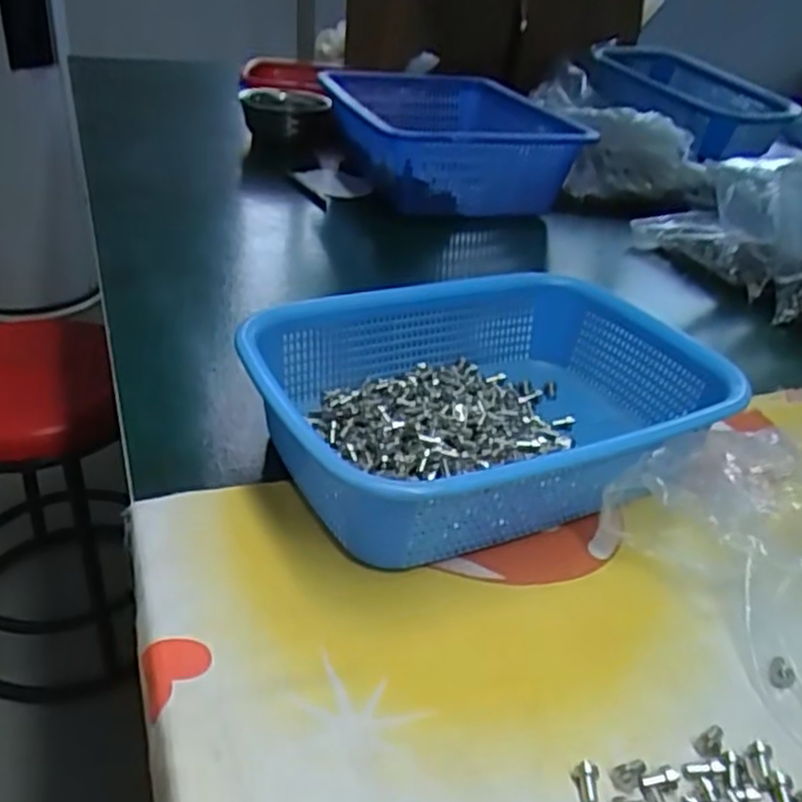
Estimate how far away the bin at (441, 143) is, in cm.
94.6
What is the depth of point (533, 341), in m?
0.443
